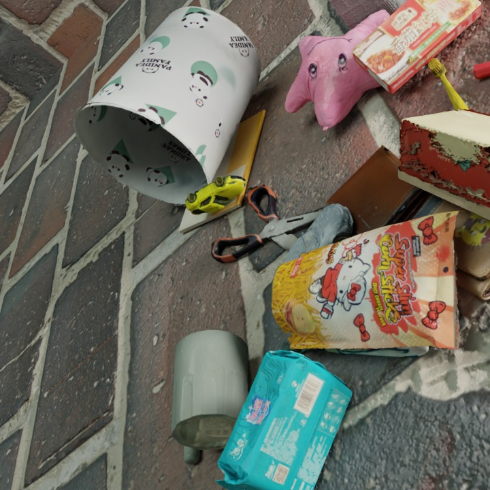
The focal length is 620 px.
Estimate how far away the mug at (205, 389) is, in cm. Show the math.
Opposite edges: (200, 330), (195, 464)
Physical size: about 14.9 cm
Size in pixels = sqrt((200 - 195)^2 + (464 - 330)^2) = 134 px
Distance = focal length * physical size / size in pixels = 620 * 14.9 / 134 = 68.9 cm
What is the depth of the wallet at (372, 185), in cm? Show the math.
Opposite edges: (327, 203), (384, 146)
Physical size: about 9.0 cm
Size in pixels = sqrt((384 - 327)^2 + (203 - 146)^2) = 81 px
Distance = focal length * physical size / size in pixels = 620 * 9.0 / 81 = 68.9 cm
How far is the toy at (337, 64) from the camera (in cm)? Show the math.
Opposite edges: (285, 110), (389, 14)
Physical size: about 19.5 cm
Size in pixels = sqrt((389 - 285)^2 + (110 - 14)^2) = 142 px
Distance = focal length * physical size / size in pixels = 620 * 19.5 / 142 = 85.1 cm
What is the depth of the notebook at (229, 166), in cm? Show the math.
Opposite edges: (264, 110), (186, 232)
Physical size: about 23.9 cm
Size in pixels = sqrt((264 - 186)^2 + (232 - 110)^2) = 145 px
Distance = focal length * physical size / size in pixels = 620 * 23.9 / 145 = 102.2 cm
